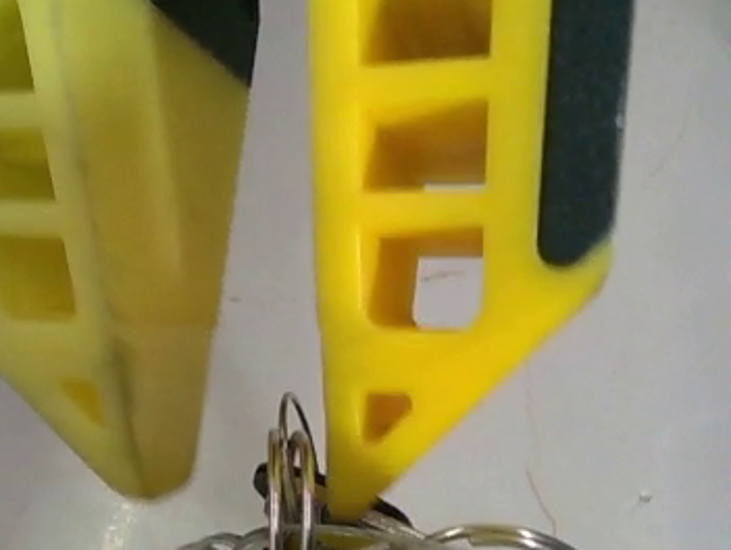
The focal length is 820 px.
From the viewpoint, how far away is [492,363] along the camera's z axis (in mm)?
76

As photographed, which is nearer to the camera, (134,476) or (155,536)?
(134,476)

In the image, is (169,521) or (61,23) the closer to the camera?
(61,23)

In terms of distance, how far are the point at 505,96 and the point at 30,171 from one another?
0.050 m

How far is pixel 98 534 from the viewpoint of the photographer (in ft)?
0.844

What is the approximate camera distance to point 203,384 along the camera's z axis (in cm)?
10.4

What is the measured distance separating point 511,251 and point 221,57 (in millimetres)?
60

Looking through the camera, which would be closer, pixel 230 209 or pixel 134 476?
pixel 134 476

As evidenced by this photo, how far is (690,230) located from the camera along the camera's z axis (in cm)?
28.8

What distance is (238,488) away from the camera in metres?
0.259

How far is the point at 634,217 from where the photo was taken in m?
0.295

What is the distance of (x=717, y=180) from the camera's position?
0.979ft

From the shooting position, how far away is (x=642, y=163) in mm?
309

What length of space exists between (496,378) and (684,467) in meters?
0.187

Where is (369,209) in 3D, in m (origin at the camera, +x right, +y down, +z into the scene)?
(0.000, -0.006, 0.073)

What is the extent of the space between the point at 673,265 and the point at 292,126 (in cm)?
16.3

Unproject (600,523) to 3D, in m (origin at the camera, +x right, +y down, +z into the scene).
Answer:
(0.065, 0.070, 0.235)

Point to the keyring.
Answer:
[298, 473]
